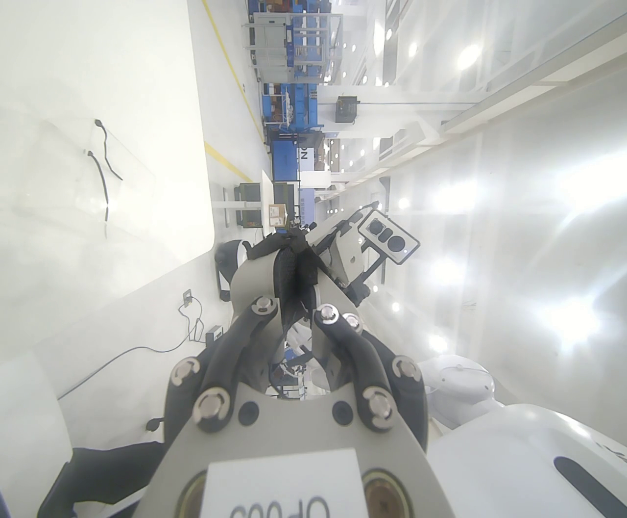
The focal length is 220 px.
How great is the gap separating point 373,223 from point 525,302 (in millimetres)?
4396

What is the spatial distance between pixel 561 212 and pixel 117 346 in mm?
4794

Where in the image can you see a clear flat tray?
(64, 195)

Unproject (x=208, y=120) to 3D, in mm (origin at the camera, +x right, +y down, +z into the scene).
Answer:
(-975, -1426, 2287)

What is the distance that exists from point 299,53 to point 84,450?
6020 mm

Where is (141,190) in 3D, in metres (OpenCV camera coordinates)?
(-0.236, -0.099, 0.323)

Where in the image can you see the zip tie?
[103, 180]

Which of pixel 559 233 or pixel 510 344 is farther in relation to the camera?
pixel 510 344

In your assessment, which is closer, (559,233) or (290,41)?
(559,233)

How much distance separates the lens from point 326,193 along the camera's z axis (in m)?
6.498

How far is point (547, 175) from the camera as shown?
2.986 metres

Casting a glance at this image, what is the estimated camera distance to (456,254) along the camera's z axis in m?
4.147

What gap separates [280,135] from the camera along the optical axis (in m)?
5.646

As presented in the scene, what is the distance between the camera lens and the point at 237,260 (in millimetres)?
2354

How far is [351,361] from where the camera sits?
0.073m

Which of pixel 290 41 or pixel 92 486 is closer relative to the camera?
pixel 92 486

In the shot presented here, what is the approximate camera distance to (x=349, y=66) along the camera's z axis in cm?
526.2

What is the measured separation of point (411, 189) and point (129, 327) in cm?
565.3

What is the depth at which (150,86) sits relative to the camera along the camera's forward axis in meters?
0.345
